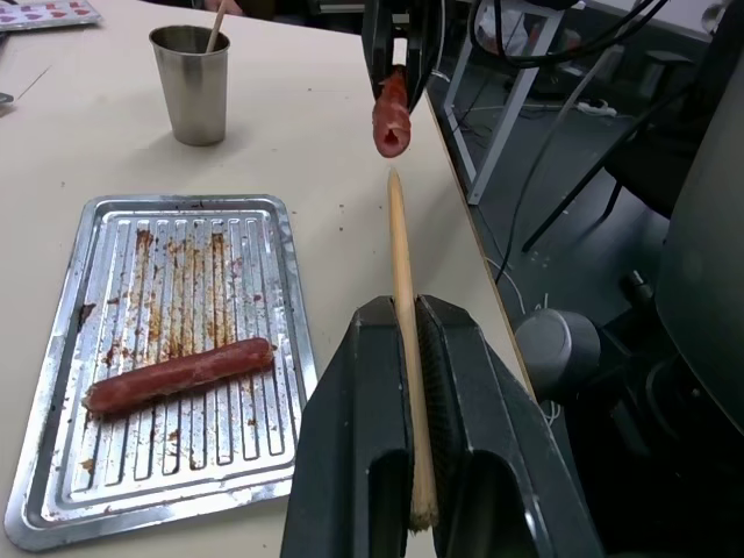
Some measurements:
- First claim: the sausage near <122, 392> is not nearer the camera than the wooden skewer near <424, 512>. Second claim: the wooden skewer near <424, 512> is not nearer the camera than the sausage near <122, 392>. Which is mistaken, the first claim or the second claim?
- the second claim
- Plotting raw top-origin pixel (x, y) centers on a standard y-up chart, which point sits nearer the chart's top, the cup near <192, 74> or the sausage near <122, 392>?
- the sausage
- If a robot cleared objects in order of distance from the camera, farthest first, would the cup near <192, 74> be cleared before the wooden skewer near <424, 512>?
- yes
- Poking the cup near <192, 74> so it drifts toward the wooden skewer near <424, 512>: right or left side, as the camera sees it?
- left
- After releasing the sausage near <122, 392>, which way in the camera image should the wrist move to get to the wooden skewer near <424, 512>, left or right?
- right
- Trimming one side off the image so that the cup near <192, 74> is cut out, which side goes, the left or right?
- left
